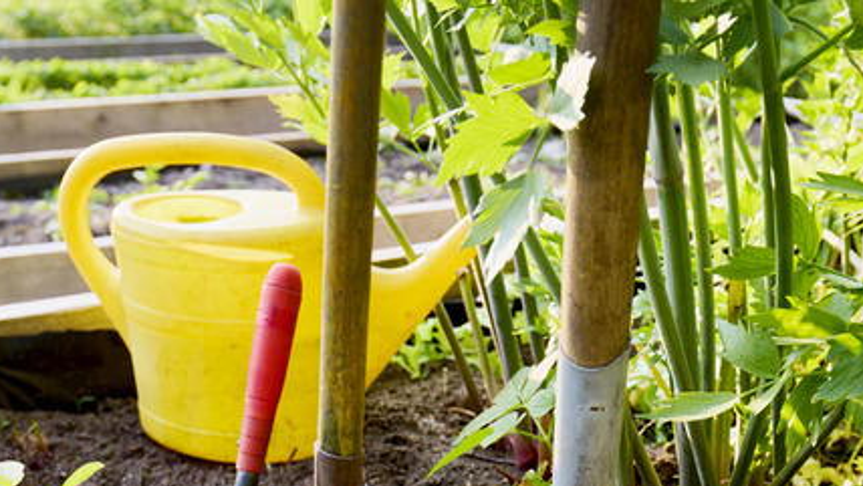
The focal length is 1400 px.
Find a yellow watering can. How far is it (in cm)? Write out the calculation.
Position in the image: (220, 287)
Endpoints: (59, 194), (382, 368)
Size in the image = sqrt((382 - 59)^2 + (368 - 194)^2) = 367 px
Actual size: about 38.2 cm
Depth = focal length * actual size / size in the image = 1400 * 38.2 / 367 = 145.7 cm
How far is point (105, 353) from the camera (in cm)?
168.2
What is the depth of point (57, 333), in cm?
164.9
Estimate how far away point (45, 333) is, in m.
1.639
